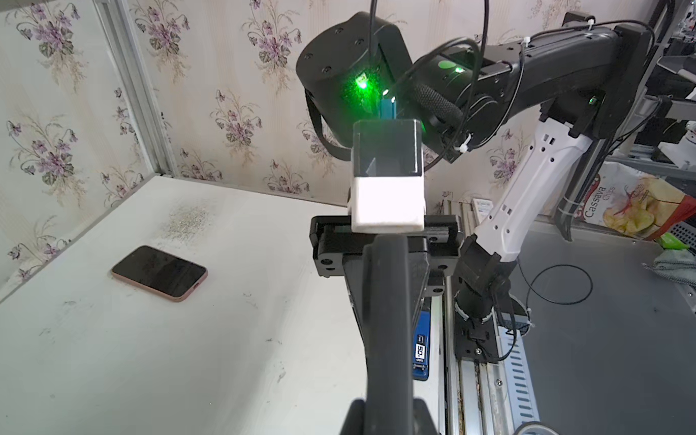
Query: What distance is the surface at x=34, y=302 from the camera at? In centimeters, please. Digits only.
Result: 62.3
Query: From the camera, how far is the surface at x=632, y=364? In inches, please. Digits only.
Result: 20.5
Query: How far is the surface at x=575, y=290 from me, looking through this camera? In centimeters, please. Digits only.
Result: 64.2
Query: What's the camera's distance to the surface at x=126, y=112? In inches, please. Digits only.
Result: 34.2
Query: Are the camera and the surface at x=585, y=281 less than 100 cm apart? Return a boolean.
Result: True
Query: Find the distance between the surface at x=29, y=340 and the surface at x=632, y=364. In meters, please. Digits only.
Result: 0.953
